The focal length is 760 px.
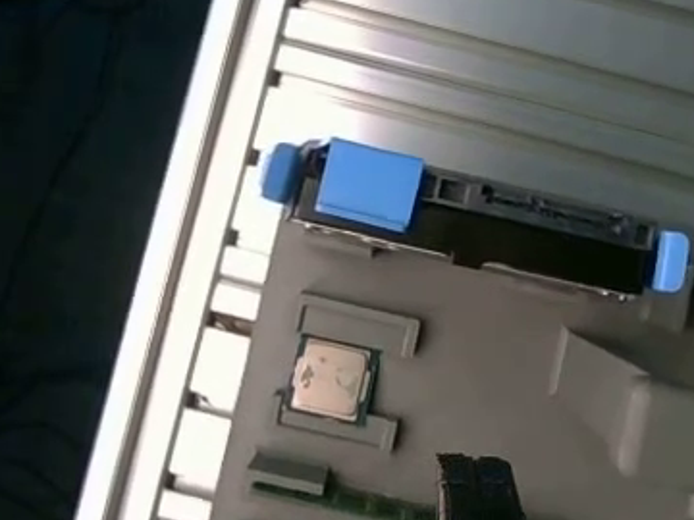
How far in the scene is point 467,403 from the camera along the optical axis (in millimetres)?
359

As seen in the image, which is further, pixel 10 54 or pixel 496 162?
pixel 10 54

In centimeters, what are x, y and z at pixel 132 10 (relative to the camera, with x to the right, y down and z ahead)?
(-33.7, -39.3, 120.2)

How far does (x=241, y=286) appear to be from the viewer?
37.4cm

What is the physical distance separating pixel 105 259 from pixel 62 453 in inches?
12.09

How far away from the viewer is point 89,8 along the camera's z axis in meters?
1.206

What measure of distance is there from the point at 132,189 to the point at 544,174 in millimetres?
954

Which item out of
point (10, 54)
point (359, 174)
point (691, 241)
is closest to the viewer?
point (359, 174)

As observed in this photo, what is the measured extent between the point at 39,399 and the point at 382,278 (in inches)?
40.31

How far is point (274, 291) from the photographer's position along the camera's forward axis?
36.4 cm

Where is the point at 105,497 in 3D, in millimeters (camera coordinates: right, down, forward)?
(-113, 112, 381)

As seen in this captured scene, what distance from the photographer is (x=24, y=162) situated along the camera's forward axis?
3.999 ft

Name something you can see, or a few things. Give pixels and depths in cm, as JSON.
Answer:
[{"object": "grey tray", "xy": [544, 401], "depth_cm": 35.6}, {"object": "processor chip", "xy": [326, 382], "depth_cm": 35.4}]

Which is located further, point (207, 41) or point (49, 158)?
point (49, 158)

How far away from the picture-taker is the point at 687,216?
0.354m

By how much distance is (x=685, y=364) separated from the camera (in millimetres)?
352

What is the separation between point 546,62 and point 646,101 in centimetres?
5.2

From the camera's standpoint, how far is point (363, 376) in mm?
355
